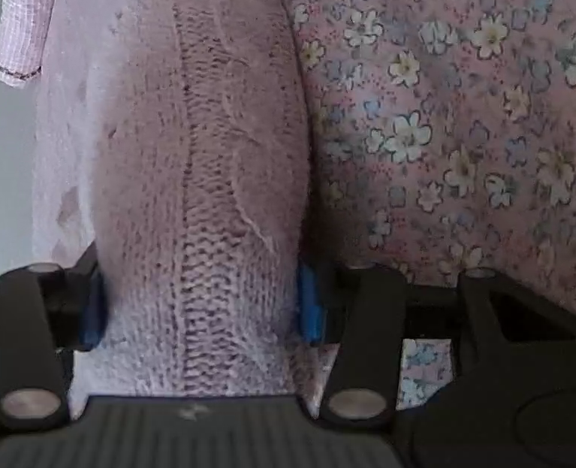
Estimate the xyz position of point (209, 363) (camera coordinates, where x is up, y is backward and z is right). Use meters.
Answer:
(-0.026, -0.107, -0.014)

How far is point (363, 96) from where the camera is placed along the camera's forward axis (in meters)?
0.133

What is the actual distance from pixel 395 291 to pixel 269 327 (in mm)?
30

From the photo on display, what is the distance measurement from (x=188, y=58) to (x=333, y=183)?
0.159 feet

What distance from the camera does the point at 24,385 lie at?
62 mm

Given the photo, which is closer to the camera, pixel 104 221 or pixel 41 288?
pixel 41 288

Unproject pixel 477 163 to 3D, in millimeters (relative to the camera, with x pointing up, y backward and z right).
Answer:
(12, -104, 37)

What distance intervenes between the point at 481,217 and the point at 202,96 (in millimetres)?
67

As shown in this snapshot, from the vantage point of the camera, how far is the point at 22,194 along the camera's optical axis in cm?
216.0

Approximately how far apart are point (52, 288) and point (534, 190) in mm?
89

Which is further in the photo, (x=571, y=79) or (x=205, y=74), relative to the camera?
(x=205, y=74)

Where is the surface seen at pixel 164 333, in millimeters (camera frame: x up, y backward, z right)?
(-20, -108, -24)

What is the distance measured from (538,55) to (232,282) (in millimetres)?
71

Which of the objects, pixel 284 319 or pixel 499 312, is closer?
pixel 499 312

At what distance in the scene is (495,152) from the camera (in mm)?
100

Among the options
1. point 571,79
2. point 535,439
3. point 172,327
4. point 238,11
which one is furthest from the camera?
point 238,11

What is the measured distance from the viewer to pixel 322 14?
0.143 meters

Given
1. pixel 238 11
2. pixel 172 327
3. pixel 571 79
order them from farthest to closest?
pixel 238 11 → pixel 172 327 → pixel 571 79

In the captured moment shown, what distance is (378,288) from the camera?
9.6 centimetres

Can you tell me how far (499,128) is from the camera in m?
0.099

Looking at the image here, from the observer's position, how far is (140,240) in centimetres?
11.4

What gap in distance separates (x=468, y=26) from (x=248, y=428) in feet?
0.276

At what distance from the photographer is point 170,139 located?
12.1 centimetres
